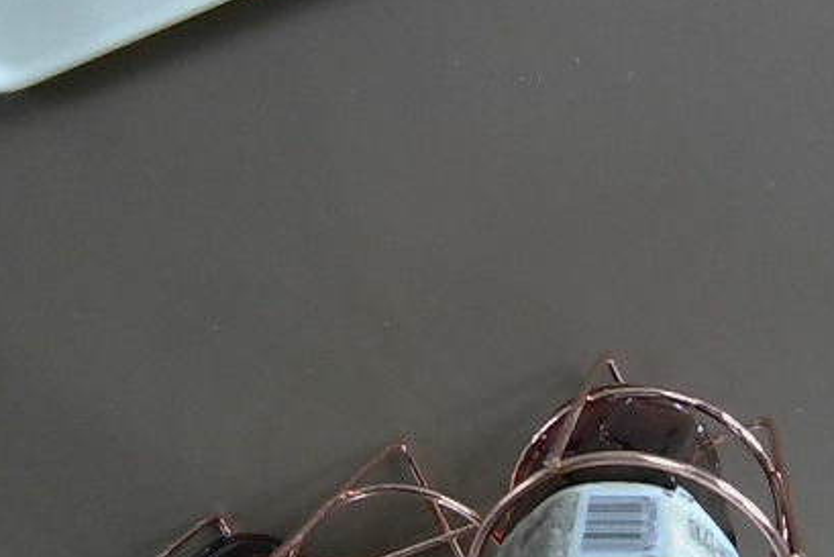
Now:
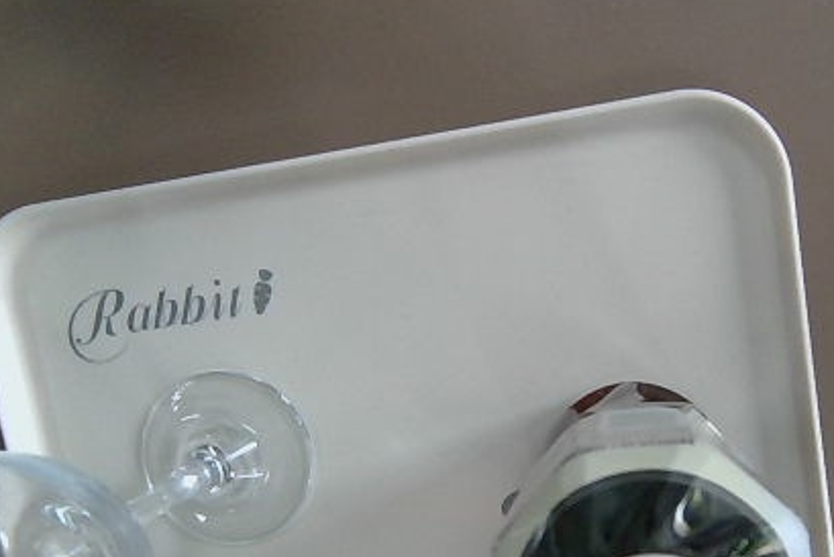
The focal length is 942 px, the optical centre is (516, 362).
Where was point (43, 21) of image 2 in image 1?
out of view
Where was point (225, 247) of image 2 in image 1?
out of view
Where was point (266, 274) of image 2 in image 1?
out of view
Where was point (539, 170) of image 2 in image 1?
out of view
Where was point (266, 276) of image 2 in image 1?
out of view
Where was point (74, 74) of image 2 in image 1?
out of view
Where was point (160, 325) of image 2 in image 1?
out of view
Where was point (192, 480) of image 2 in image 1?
out of view
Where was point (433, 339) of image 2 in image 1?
out of view
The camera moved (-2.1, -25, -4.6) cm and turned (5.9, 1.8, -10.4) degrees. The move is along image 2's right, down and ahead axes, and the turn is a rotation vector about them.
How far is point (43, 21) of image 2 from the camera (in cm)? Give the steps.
Same point in image 1: out of view, so can't triangulate
Depth ~ 35.1 cm
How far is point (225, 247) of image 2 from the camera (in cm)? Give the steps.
Same point in image 1: out of view, so can't triangulate
Depth ~ 35.5 cm
